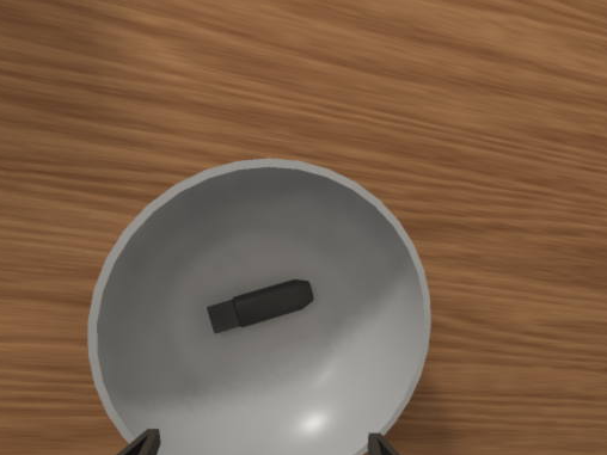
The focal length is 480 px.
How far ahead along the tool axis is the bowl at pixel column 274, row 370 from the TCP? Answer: Roughly 0.085 metres.
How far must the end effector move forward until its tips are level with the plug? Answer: Looks like 0.082 metres.
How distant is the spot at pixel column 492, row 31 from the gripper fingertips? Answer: approx 0.215 metres
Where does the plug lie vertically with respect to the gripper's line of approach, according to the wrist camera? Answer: 0.004 metres up in the wrist view.
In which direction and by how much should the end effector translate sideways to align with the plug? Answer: My estimate is 0.008 metres left.
